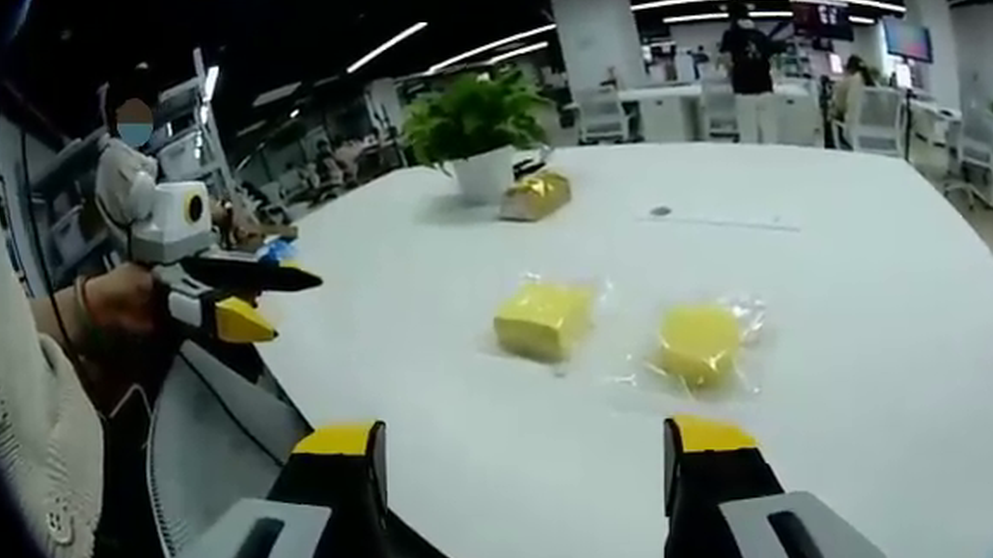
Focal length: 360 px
To reach the rounder block at pixel column 701, row 341 from the image centre, should the gripper move away from or towards the image's left edge?
A: towards
B: away from
B
Would a right-to-left scan of this photo reach the square block at pixel column 544, row 319 before the rounder block at pixel column 701, row 341?
A: yes
B: no
B
